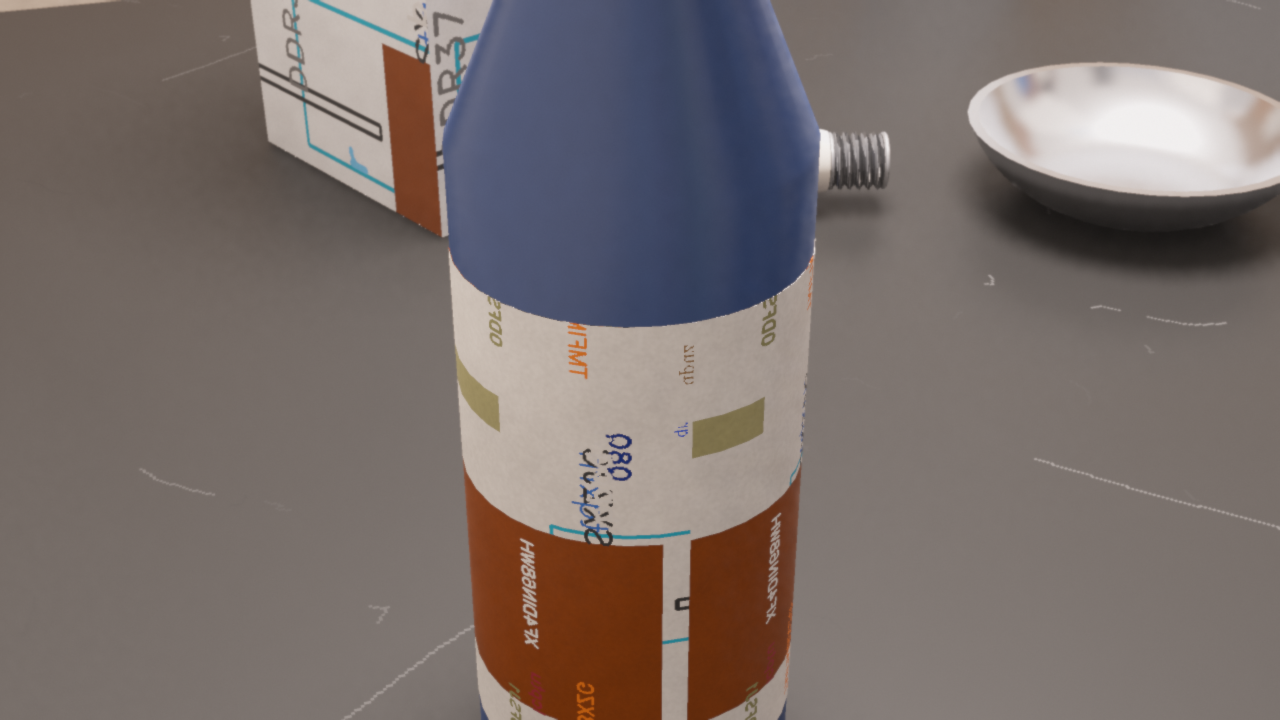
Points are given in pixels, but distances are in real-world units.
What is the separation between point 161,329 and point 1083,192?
0.799 ft

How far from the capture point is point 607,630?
24.6 centimetres

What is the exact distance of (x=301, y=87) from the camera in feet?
1.602

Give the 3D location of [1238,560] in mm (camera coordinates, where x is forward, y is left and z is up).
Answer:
(336, -122, -41)

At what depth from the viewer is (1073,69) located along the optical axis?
509 millimetres

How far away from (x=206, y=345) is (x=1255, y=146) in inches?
11.98

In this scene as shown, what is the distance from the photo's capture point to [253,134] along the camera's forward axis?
523mm

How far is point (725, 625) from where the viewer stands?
0.821 ft

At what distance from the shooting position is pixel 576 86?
208 millimetres

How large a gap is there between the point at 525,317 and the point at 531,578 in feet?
0.149

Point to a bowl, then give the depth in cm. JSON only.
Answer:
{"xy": [1132, 143], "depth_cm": 50.4}

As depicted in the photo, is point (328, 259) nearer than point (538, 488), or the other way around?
point (538, 488)

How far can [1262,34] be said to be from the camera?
0.601 m

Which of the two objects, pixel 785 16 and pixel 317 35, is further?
pixel 785 16

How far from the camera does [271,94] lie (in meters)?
0.504

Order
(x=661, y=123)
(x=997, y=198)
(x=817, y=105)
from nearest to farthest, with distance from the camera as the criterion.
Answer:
(x=661, y=123)
(x=997, y=198)
(x=817, y=105)

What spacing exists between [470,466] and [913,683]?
10.4 cm

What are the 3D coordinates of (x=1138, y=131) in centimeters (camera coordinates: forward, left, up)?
(50.6, -15.4, 7.0)
